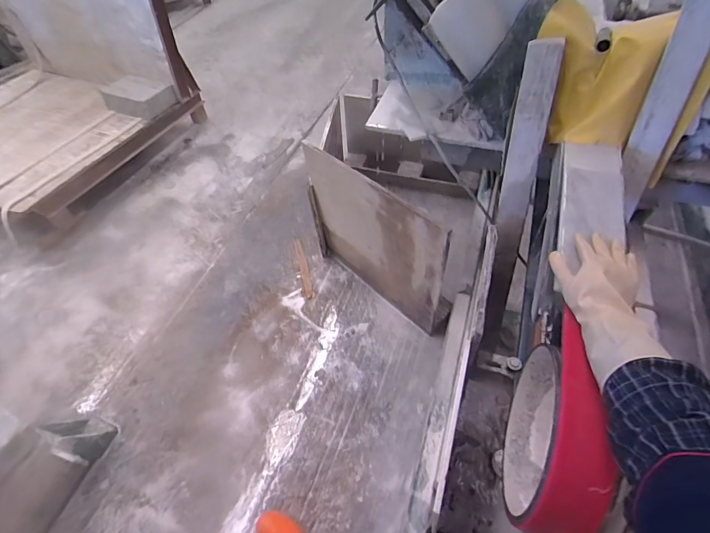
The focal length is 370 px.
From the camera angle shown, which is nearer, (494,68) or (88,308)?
(494,68)

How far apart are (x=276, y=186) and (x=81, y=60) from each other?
1.315 m

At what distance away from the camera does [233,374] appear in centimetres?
130.1

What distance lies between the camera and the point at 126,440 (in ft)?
3.996

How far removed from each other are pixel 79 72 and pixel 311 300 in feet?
6.312

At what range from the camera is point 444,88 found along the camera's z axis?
41.87 inches

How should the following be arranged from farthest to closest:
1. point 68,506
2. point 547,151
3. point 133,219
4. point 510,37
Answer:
1. point 133,219
2. point 68,506
3. point 547,151
4. point 510,37

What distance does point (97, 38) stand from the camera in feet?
5.945

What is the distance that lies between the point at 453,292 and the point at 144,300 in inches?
48.42

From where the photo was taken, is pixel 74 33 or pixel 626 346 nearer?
pixel 626 346

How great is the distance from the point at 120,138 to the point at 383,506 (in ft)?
6.215

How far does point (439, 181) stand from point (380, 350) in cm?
81.0

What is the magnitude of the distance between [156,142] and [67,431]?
1.538m

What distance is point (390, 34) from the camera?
1.002 meters

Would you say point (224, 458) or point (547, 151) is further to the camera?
point (224, 458)

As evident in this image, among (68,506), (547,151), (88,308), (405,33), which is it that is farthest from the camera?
(88,308)

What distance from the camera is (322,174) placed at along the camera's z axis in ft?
3.754

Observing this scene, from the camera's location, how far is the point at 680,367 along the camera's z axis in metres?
0.393

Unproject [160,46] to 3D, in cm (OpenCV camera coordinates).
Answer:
(-93.6, -106.1, 174.1)

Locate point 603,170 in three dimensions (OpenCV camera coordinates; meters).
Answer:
(0.456, -0.176, 0.692)

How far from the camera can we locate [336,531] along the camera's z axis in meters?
1.061

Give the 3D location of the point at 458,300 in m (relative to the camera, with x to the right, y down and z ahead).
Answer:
(0.334, 0.108, 1.227)

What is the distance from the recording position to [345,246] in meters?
1.423
